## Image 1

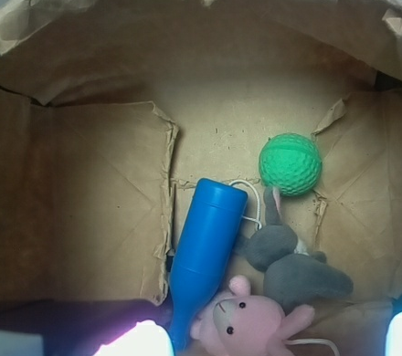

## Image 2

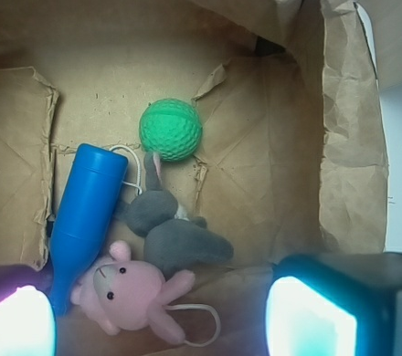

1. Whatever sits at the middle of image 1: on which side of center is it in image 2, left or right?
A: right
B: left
B: left
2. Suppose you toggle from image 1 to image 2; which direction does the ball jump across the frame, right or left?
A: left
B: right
A: left
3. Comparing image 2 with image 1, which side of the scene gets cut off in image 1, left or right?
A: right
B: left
A: right
